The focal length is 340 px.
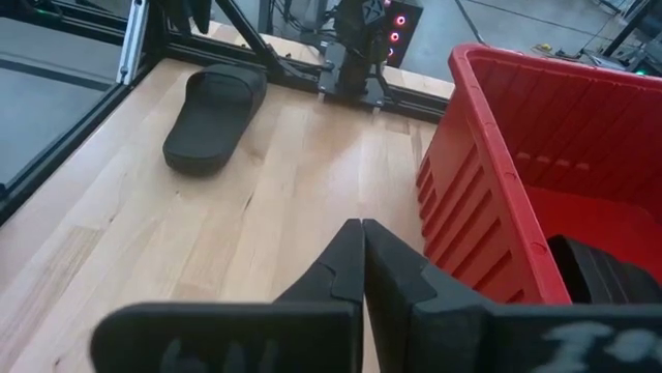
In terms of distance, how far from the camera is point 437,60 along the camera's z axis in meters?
3.063

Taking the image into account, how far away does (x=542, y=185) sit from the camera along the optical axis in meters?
0.551

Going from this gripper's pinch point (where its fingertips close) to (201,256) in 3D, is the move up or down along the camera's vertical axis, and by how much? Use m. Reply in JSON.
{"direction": "down", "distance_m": 0.061}

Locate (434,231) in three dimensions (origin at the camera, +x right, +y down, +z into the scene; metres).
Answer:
(0.130, 0.059, 0.422)

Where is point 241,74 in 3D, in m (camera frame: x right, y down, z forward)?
(-0.135, -0.167, 0.507)

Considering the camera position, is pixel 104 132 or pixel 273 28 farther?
pixel 273 28

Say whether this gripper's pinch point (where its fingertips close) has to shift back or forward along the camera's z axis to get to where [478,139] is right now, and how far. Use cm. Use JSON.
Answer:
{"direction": "forward", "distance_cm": 19.5}

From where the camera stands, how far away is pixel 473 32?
3752 mm

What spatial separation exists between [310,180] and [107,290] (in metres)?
0.273

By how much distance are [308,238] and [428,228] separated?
0.524 ft

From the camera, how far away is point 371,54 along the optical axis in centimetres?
58.2

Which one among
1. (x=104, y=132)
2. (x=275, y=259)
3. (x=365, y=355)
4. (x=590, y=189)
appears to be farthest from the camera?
(x=590, y=189)

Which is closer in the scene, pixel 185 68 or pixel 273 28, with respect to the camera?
pixel 185 68

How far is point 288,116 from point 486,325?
56.7 cm

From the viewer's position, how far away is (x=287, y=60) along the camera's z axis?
66.7 centimetres

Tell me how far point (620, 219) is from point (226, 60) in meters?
0.724

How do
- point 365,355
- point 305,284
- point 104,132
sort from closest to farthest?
1. point 305,284
2. point 365,355
3. point 104,132

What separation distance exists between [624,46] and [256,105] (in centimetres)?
470.4

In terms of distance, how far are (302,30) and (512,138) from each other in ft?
7.198

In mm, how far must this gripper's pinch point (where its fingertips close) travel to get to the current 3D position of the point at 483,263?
233

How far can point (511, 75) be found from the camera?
43.4cm

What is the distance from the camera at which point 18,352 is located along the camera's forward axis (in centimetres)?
27.9

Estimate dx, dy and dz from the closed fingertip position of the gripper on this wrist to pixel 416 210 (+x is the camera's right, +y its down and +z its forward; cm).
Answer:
(11.5, 2.0, 38.6)

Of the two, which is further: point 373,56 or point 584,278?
point 373,56

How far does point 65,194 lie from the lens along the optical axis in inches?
15.22

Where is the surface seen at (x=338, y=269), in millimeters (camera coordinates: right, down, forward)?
(2, 18, 72)

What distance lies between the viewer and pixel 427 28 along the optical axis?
11.661 feet
